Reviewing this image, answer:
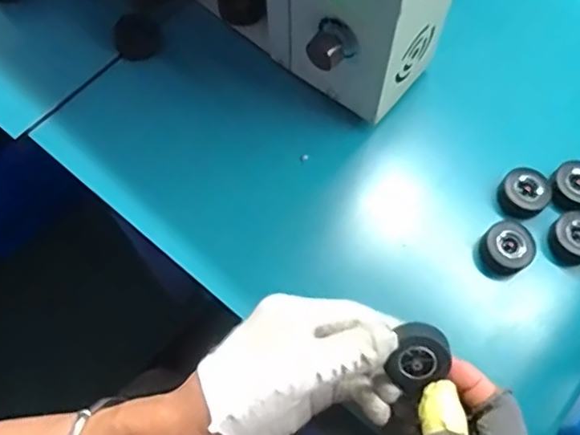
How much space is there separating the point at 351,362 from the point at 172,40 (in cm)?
31.7

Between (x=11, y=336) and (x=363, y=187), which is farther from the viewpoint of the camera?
(x=11, y=336)

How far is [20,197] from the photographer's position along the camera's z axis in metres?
1.06

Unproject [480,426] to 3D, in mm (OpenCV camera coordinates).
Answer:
(108, 118, 323)

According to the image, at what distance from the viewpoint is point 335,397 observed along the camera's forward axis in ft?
1.19

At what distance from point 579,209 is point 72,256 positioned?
3.392ft

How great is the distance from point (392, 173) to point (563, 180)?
0.35 m

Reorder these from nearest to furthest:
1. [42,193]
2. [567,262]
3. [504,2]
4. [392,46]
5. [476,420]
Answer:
[476,420] < [392,46] < [567,262] < [504,2] < [42,193]

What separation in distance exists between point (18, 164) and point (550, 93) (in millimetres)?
859

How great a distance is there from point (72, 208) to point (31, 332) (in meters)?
0.29

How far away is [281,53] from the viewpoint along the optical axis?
1.524ft

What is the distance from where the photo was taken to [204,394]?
0.32 m

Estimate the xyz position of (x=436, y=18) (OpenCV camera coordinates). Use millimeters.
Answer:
(106, -144, 414)

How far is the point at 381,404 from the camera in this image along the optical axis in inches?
12.97

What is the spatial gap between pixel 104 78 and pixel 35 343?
0.93m

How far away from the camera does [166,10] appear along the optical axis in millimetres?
486

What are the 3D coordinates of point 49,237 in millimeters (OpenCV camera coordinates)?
(-473, 39, 1157)

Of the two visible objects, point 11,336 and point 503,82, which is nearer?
point 503,82

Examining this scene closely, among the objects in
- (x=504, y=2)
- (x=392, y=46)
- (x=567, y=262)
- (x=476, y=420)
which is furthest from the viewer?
(x=504, y=2)

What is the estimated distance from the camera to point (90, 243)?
1.23 m

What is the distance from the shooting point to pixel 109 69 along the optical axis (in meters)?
0.48

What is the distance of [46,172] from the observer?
1.07 m

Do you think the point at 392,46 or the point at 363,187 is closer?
the point at 392,46
